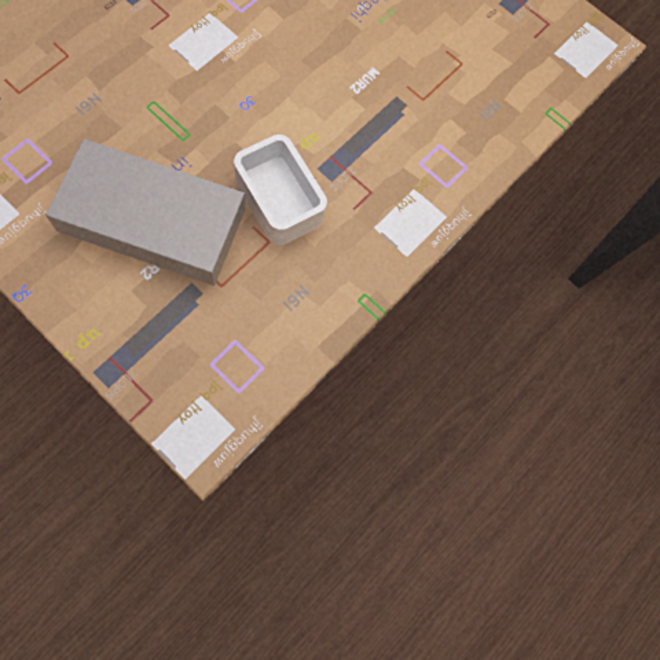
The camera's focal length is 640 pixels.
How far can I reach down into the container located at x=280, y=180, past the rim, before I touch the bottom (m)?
0.035
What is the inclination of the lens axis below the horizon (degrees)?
73
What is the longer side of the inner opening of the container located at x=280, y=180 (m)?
0.090
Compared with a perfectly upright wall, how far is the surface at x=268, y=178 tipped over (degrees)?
90
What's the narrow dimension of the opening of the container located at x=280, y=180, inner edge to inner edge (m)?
0.054
